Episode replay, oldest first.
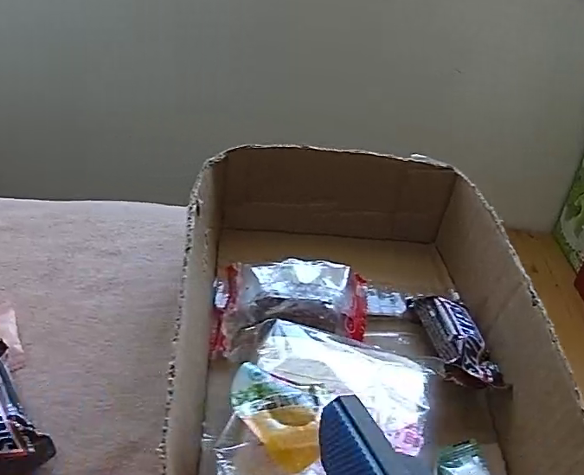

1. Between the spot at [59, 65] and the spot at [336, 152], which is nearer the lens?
The spot at [336, 152].
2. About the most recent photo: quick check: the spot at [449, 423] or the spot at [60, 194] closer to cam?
The spot at [449, 423].
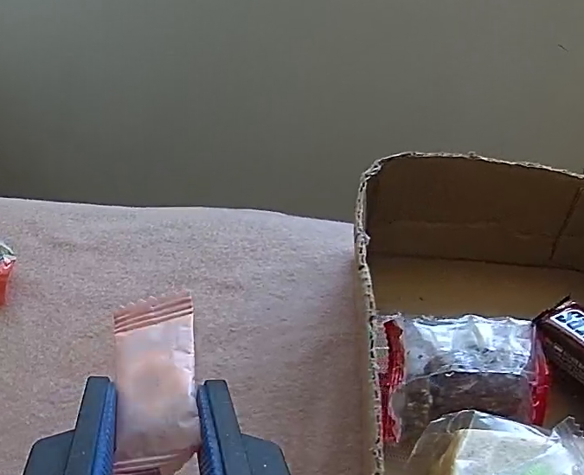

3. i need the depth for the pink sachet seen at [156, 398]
About 11.3 cm.
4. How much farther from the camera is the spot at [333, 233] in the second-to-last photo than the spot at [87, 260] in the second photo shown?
8.6 cm.
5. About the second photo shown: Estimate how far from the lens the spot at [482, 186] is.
About 26.7 cm.
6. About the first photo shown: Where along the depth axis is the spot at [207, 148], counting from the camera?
About 78.3 cm.
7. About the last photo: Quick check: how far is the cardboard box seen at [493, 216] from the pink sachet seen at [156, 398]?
About 22.3 cm.
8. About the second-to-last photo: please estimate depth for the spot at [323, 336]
About 24.2 cm.
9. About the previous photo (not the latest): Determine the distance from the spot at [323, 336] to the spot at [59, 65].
About 63.2 cm.
